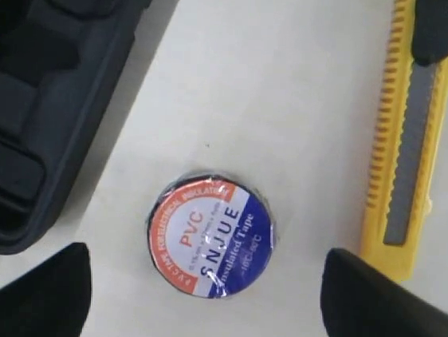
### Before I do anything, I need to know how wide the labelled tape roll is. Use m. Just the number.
0.052

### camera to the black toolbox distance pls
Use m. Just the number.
0.161

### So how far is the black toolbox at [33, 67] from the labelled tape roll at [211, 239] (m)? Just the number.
0.101

